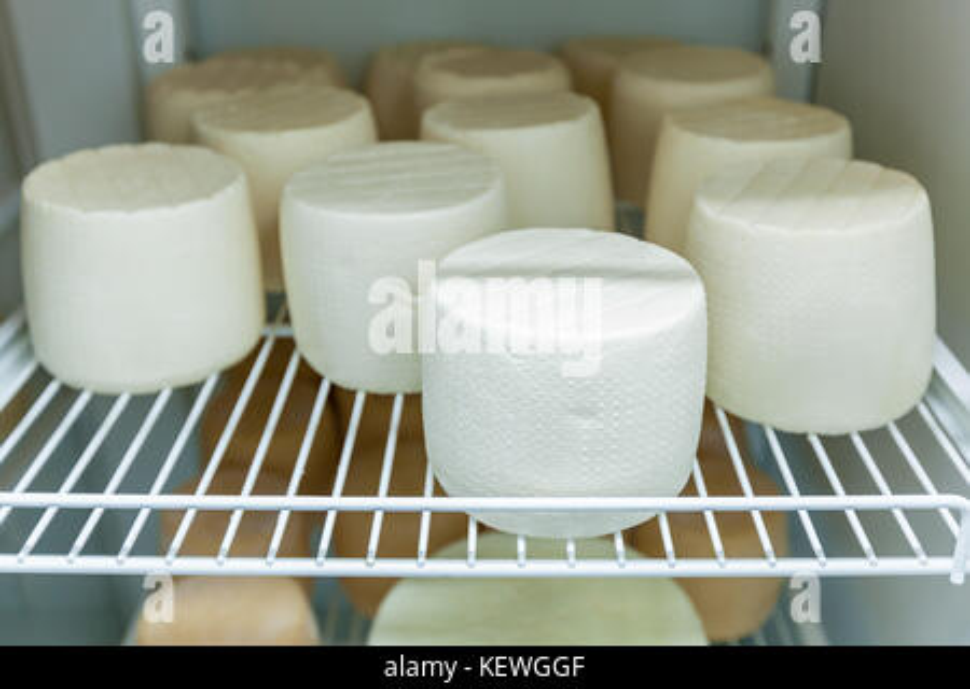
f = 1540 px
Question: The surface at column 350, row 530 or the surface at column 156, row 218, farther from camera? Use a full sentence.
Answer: As for the surface at column 350, row 530 and the surface at column 156, row 218, the farther away is the surface at column 350, row 530.

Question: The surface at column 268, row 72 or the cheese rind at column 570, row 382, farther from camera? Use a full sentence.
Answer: As for the surface at column 268, row 72 and the cheese rind at column 570, row 382, the farther away is the surface at column 268, row 72.

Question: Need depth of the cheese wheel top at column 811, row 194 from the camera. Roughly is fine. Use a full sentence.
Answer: In this image, the depth of the cheese wheel top at column 811, row 194 is roughly 682 millimetres.

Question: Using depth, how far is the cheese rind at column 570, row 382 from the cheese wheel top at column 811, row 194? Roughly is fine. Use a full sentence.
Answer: The Euclidean distance from the cheese rind at column 570, row 382 to the cheese wheel top at column 811, row 194 measures 162 millimetres.

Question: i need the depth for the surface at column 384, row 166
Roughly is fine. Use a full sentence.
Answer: In this image, the depth of the surface at column 384, row 166 is roughly 721 millimetres.

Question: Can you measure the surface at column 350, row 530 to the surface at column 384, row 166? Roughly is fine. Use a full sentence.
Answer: Measured point to point, the surface at column 350, row 530 and the surface at column 384, row 166 are 203 millimetres apart.

